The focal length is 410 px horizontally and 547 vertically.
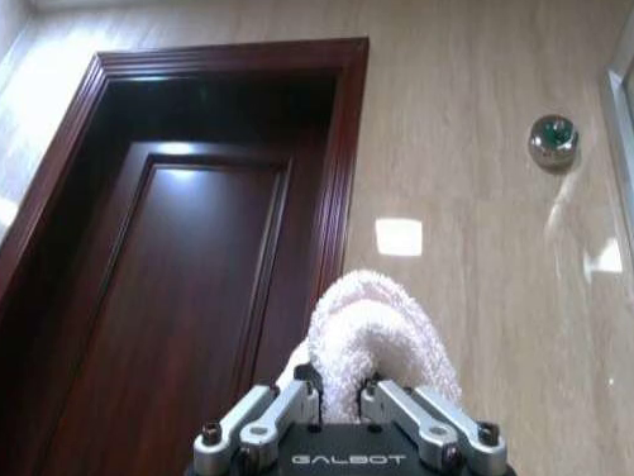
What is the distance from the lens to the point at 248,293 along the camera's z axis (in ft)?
3.04

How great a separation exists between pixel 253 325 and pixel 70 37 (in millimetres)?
1064

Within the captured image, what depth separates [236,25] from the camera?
1219 mm

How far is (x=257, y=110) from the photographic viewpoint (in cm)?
113.2

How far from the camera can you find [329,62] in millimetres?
1044

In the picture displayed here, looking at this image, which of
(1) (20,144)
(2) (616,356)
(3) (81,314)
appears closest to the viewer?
(2) (616,356)

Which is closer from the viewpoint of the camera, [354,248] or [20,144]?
[354,248]

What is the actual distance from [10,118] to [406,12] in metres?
1.19

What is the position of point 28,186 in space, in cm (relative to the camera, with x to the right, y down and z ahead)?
(-72.5, -9.7, 102.3)

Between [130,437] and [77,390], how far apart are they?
0.18m

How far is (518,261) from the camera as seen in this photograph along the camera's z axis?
0.75 m

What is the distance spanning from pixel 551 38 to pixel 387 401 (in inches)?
41.27

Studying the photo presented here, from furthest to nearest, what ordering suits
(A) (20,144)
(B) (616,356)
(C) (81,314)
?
(A) (20,144) → (C) (81,314) → (B) (616,356)

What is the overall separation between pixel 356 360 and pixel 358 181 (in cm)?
70.6

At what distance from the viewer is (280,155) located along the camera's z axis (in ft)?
3.60

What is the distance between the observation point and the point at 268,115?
1.13 metres

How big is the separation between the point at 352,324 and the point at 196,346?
755 millimetres

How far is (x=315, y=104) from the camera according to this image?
3.562ft

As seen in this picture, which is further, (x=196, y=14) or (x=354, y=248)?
(x=196, y=14)

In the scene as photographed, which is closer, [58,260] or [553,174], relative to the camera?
[553,174]

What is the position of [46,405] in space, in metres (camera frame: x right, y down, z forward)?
(-0.598, 0.278, 0.896)

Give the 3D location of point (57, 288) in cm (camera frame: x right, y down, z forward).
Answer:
(-64.7, 9.3, 101.6)

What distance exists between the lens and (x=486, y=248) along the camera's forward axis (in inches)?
30.27
